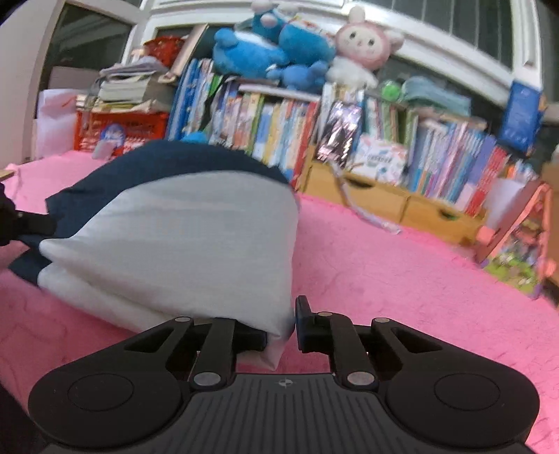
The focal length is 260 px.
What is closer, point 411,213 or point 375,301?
point 375,301

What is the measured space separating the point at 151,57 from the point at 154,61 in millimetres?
18

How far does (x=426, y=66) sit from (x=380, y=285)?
0.721 m

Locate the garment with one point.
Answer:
(182,227)

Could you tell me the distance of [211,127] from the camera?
0.574m

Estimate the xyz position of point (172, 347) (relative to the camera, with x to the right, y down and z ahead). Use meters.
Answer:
(-0.033, 0.031, 0.067)

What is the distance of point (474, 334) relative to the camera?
22.1 cm

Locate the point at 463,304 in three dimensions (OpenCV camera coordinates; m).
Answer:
(0.237, 0.084, 0.282)

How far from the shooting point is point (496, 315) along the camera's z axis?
268 mm

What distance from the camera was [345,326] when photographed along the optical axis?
86mm

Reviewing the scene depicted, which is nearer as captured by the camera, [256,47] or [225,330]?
[225,330]

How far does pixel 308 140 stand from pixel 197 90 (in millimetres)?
295

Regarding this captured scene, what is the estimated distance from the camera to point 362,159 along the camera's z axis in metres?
0.550

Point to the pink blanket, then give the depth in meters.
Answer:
[402, 279], 0.310 meters

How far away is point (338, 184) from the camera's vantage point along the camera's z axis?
56.0 centimetres

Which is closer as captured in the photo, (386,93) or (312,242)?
(312,242)

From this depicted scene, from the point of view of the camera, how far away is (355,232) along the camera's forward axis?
44.4 cm

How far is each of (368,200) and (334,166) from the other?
4.23 inches

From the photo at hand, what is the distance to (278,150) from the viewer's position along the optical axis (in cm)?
60.2
